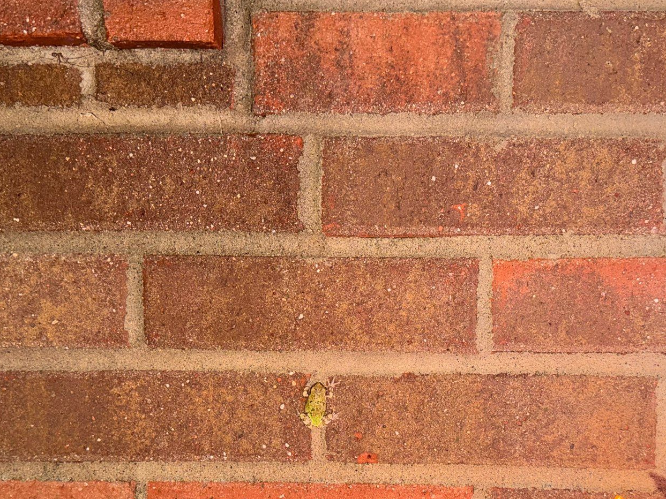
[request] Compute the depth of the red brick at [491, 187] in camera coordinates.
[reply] Somewhere near 17.9in.
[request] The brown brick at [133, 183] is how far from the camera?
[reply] I'd estimate 18.2in.
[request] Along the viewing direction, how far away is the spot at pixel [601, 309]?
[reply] It's roughly 18.0in from the lens.
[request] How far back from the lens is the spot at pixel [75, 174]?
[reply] Approximately 18.2in.
